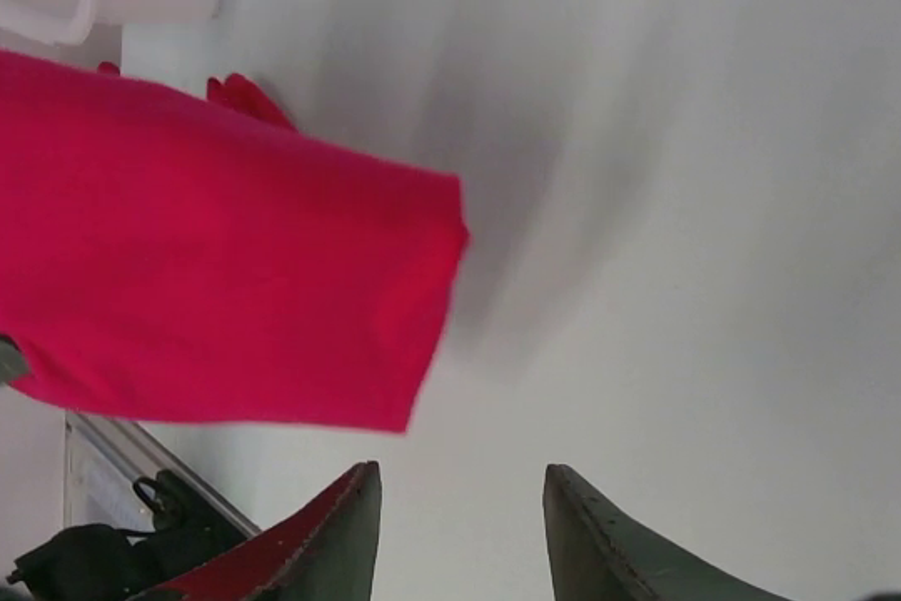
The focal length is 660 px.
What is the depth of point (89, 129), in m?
0.20
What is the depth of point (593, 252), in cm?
33.0
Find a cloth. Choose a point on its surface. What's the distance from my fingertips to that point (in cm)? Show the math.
Where the fingertips would meet: pixel (461, 472), depth ≈ 14.9 cm
Cloth: pixel (186, 261), depth ≈ 22.0 cm
Forward = object depth − fingertip depth = 22.0 − 14.9 = 7.1 cm
Right of the fingertips ≈ -9.4 cm
Down from the fingertips ≈ -6.3 cm
Straight-line distance = √(forward² + right² + down²) = √(7.1² + (-9.4)² + (-6.3)²) = 13.4 cm
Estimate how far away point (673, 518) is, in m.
0.33
